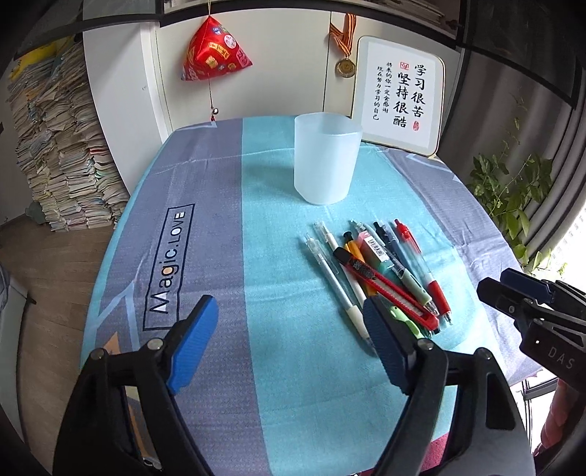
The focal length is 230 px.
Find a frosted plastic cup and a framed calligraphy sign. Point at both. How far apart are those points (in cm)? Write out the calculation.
Frosted plastic cup: pixel (326, 157), depth ~ 22.2 cm
Framed calligraphy sign: pixel (399, 95), depth ~ 34.4 cm
Offset across the image ~ 26.9 cm
Depth offset = 34.4 - 22.2 = 12.2 cm
Total distance = sqrt(offset across the image**2 + depth offset**2) = sqrt(26.9**2 + 12.2**2) = 29.5 cm
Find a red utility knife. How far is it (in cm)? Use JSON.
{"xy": [388, 285], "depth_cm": 18.8}
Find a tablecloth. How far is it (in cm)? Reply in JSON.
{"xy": [204, 205], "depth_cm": 26.8}
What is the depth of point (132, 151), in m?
0.594
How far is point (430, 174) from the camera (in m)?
0.346
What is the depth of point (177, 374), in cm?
6.2
